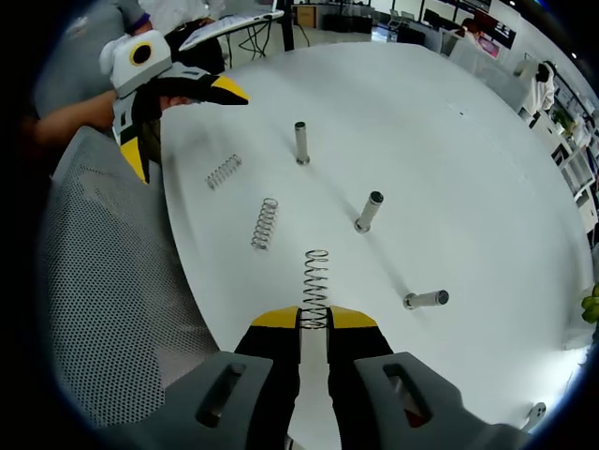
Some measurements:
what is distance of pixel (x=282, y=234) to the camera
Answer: 20.2 centimetres
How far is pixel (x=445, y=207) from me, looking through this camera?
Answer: 20.7 centimetres
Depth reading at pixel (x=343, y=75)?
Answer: 35.6 centimetres
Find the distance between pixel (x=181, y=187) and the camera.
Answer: 23.7 centimetres
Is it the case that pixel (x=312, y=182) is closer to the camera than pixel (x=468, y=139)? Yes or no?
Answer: yes
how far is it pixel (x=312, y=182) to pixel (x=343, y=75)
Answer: 32.2 centimetres
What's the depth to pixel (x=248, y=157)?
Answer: 25.0 centimetres
